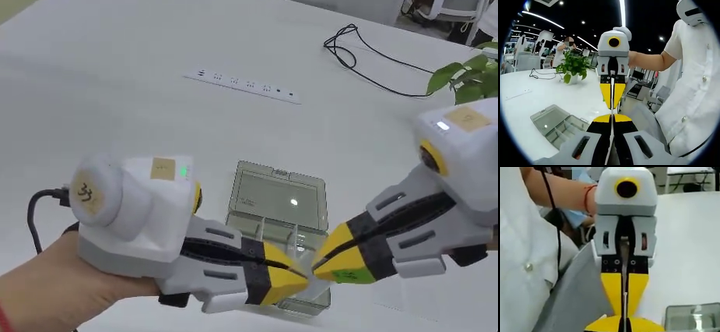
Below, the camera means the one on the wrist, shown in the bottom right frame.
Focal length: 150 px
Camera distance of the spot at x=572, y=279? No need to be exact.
28 cm
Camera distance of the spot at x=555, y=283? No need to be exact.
26 cm
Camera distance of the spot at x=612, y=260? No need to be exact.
16 cm
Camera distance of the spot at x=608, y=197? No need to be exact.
17 cm
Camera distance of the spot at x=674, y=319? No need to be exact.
27 cm
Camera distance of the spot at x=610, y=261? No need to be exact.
16 cm
